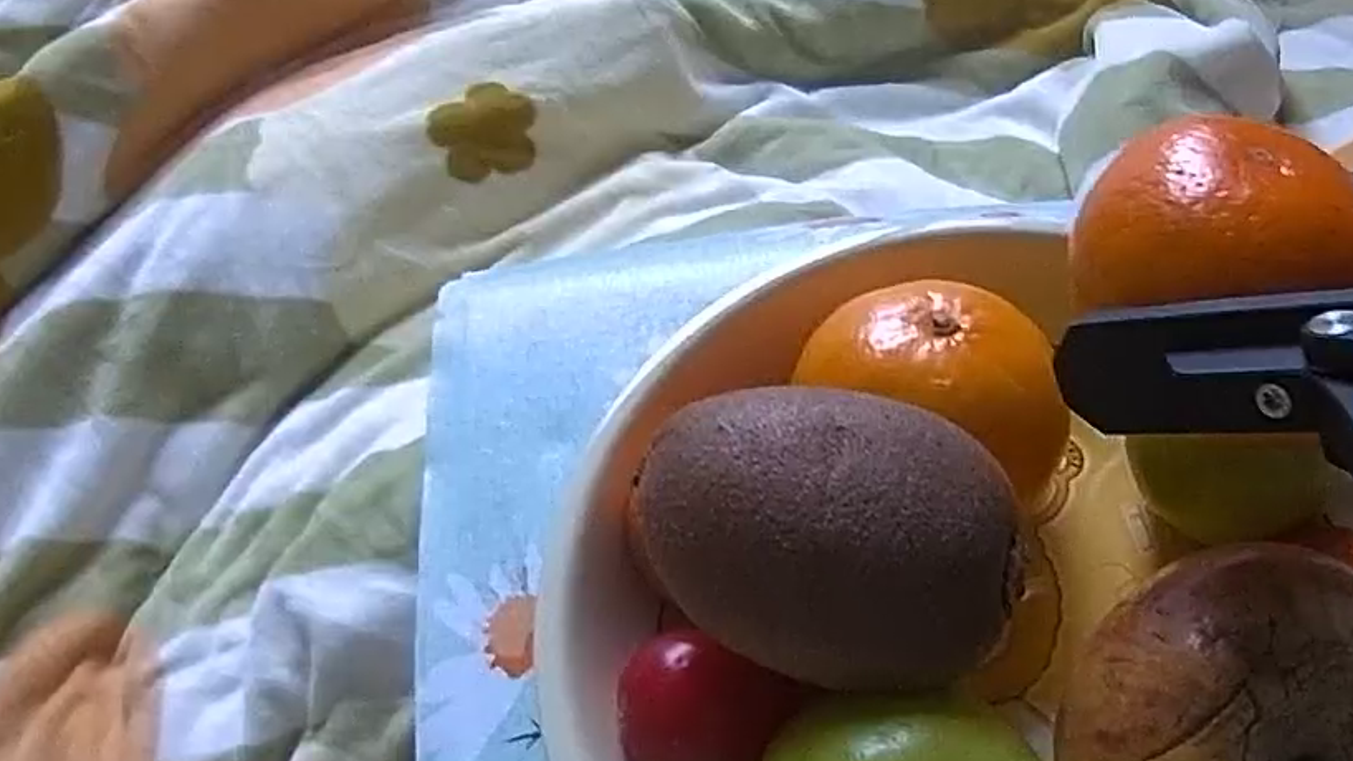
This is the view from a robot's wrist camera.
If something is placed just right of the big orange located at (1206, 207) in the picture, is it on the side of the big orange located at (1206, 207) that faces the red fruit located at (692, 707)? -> no
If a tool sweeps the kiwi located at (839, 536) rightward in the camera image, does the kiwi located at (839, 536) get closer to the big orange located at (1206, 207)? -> yes
